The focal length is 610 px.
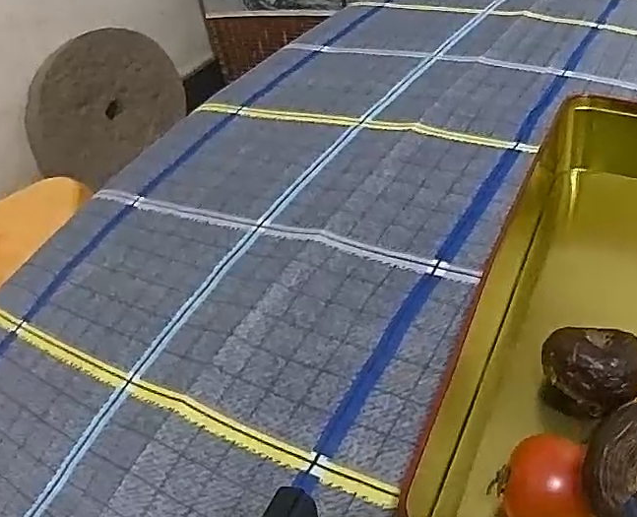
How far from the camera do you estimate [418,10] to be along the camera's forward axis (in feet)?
1.745

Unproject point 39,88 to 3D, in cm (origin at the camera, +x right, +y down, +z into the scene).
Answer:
(-70.1, -42.6, 134.2)

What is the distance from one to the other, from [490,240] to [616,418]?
0.457 feet

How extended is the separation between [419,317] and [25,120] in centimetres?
145.0

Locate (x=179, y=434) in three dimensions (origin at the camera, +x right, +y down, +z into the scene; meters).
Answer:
(-0.059, 0.069, 0.237)

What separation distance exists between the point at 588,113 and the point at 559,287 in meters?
0.094

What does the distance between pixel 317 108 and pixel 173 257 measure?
15.5cm

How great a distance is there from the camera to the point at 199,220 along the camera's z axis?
34.5cm

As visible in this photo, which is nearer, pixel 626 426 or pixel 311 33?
pixel 626 426

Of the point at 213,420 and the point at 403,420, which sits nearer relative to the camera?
the point at 403,420

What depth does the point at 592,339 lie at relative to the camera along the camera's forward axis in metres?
0.193

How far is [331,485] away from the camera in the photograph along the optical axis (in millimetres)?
205

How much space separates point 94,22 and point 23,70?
0.780 ft

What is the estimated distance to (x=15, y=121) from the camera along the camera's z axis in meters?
1.374

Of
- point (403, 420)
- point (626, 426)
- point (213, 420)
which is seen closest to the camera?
point (626, 426)

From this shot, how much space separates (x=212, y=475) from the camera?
0.221 m

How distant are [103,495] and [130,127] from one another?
1.460 m

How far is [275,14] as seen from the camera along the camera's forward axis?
154.8 cm

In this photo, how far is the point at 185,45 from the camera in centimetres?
172.0

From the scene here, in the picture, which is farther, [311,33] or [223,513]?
[311,33]

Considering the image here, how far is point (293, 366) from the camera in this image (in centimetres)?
25.0

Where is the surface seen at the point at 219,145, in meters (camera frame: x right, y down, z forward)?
(-0.070, -0.077, 0.406)

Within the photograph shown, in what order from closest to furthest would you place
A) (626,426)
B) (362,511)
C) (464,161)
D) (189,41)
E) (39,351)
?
(626,426), (362,511), (39,351), (464,161), (189,41)
